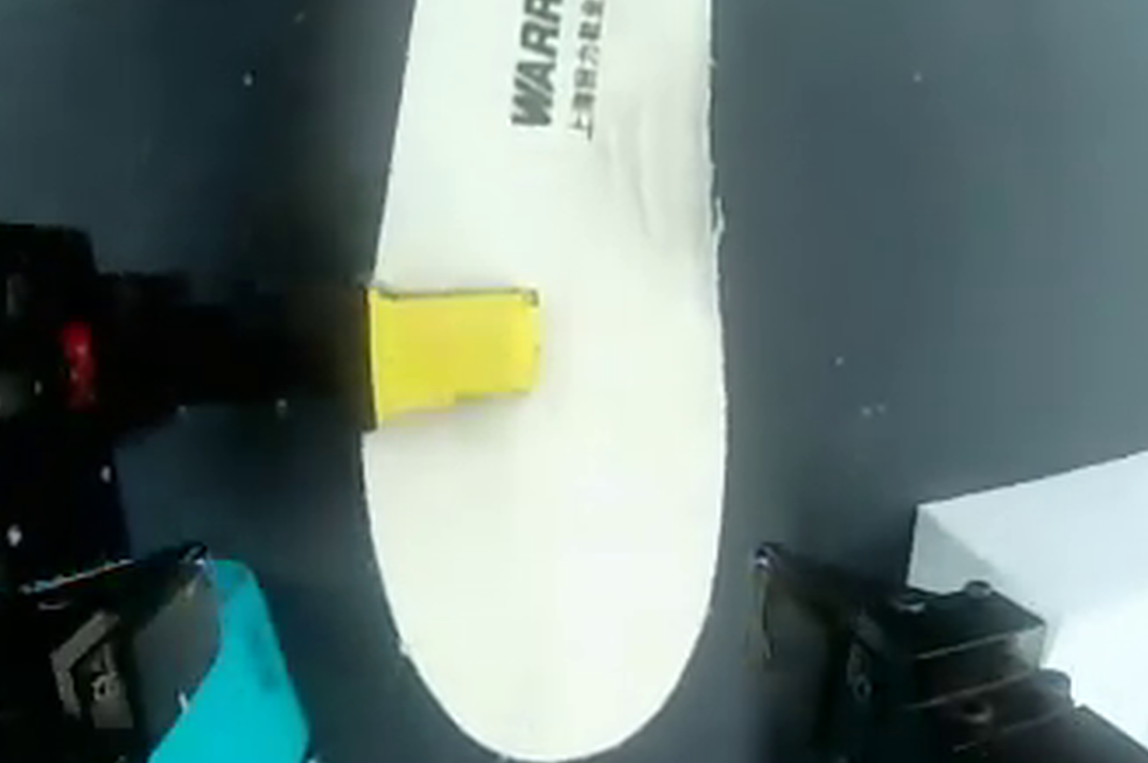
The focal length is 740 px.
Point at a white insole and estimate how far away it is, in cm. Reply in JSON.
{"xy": [544, 526], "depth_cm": 16.1}
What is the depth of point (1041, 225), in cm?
33.2
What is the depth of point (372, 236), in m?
0.35
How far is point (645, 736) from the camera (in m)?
0.38
